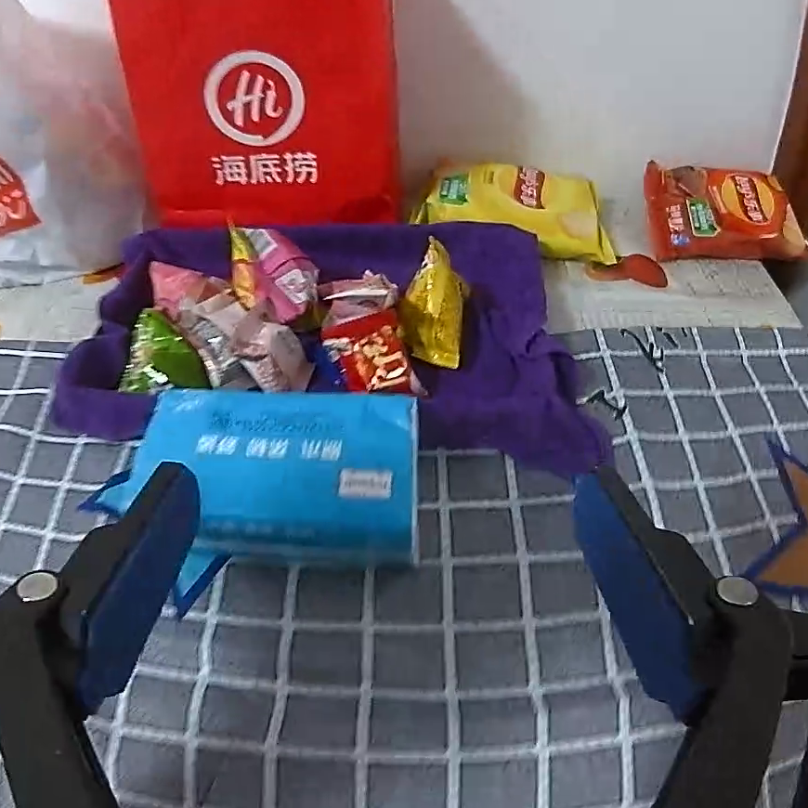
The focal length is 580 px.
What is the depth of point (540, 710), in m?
0.23
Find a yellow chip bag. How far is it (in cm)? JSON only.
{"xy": [549, 205], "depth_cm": 51.1}
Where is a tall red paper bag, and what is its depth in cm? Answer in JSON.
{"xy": [260, 62], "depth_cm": 41.2}
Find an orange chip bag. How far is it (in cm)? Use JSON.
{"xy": [703, 214], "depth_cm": 50.2}
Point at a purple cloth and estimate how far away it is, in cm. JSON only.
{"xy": [507, 398], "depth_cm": 33.8}
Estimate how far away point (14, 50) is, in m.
0.37
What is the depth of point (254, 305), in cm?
41.1
